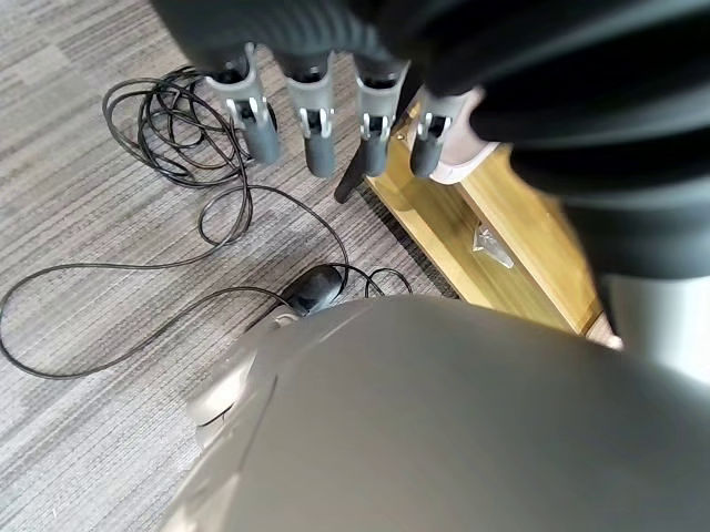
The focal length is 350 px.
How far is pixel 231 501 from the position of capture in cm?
10.4

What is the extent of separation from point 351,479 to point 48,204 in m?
0.648

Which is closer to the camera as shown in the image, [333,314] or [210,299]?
[333,314]

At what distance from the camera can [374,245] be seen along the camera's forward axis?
2.162ft

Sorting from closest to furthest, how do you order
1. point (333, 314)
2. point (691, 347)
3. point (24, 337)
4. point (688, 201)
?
point (688, 201) → point (691, 347) → point (333, 314) → point (24, 337)

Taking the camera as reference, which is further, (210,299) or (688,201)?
(210,299)

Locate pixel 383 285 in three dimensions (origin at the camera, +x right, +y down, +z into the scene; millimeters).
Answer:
(41, -2, 657)

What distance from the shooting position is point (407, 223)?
0.566 m

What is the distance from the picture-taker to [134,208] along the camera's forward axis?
544 millimetres

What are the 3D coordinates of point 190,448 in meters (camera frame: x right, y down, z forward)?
(-0.268, 0.253, 0.542)

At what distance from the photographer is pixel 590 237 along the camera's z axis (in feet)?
0.230

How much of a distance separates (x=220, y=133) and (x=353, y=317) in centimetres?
55.5

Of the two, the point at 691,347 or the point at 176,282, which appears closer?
the point at 691,347

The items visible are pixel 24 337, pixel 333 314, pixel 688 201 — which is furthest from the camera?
pixel 24 337

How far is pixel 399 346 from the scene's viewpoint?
129 millimetres

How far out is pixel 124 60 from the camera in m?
0.555

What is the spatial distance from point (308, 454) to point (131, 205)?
23.01 inches

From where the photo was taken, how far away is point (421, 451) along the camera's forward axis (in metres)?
0.086

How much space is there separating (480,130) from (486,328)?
0.246 feet

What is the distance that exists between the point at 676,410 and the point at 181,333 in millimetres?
596

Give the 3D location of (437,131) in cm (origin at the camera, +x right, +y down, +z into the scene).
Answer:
(3.0, -6.2, 13.8)

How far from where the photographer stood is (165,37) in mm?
571

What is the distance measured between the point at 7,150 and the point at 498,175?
68.7 cm
